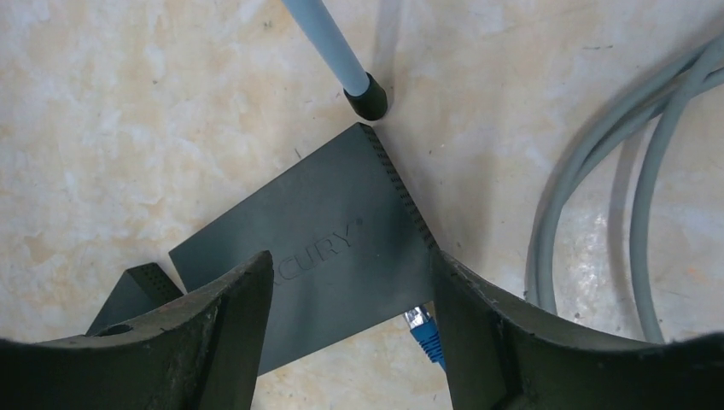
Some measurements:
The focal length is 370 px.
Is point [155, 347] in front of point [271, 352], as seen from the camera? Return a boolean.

true

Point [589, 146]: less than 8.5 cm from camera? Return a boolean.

false

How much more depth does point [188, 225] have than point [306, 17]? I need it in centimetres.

Point [188, 225] sits 12.9 cm further back.

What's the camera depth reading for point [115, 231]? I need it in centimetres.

I'd say 29.6 cm.

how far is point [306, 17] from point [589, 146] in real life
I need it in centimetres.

Roughly 14.5 cm.

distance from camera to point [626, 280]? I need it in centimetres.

18.1 cm, roughly.

